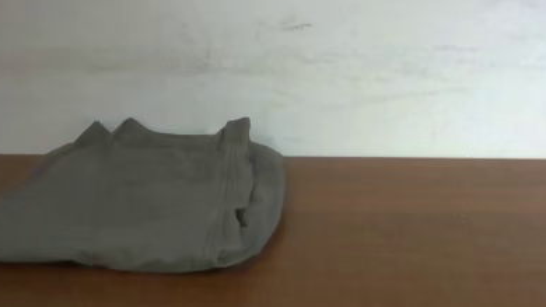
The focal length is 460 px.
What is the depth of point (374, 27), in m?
0.548
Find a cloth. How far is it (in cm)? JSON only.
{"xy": [146, 201], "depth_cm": 46.9}
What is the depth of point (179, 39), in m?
0.564
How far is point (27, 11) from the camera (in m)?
0.554
